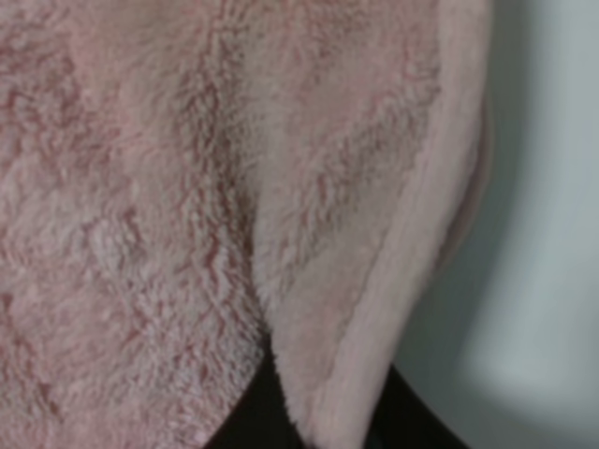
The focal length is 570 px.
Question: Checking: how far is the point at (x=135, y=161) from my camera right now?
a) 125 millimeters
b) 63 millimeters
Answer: a

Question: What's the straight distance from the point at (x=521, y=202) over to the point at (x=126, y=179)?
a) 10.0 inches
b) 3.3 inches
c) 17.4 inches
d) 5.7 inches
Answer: b

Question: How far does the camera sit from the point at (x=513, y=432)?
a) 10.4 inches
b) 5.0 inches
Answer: b

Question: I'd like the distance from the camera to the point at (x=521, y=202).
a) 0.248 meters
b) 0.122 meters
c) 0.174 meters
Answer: b

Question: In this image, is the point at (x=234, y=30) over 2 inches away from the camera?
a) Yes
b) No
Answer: a

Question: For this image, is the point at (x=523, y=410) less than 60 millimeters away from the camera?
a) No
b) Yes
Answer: a

